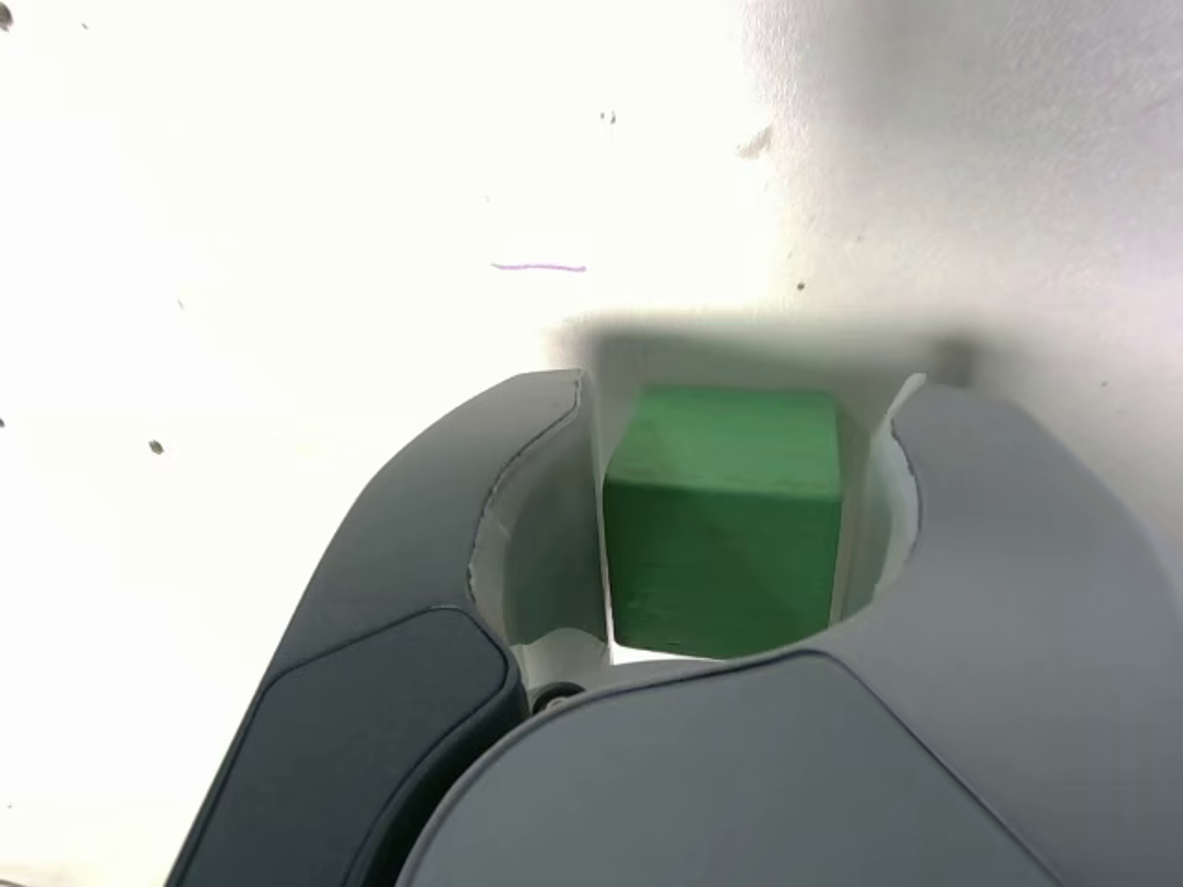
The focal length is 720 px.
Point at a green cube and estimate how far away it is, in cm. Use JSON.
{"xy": [727, 518], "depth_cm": 12.4}
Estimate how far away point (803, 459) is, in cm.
12.8
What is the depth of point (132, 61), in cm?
15.1
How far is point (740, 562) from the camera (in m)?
0.127
